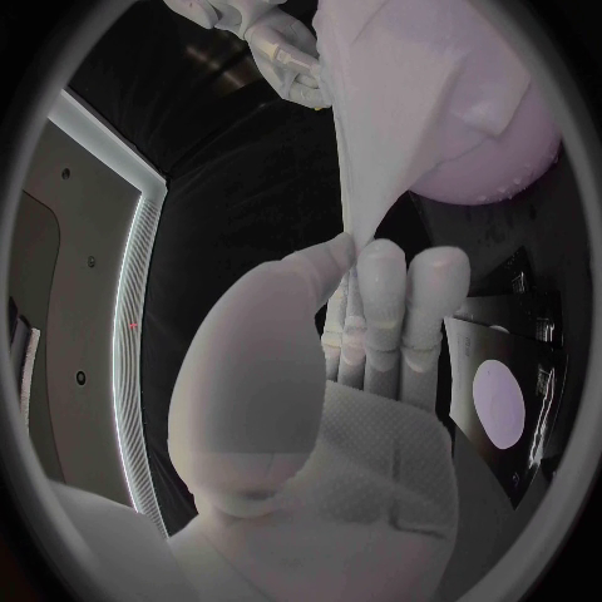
The spot at pixel (315, 210) is less than 40cm from camera, true? Write 1 for yes and 0 for no.
0
Estimate depth: the spot at pixel (289, 184). In cm, please. Number only.
65.3
In this picture, how far from the camera is the spot at pixel (183, 166)? In cm, please. Number only.
97.6
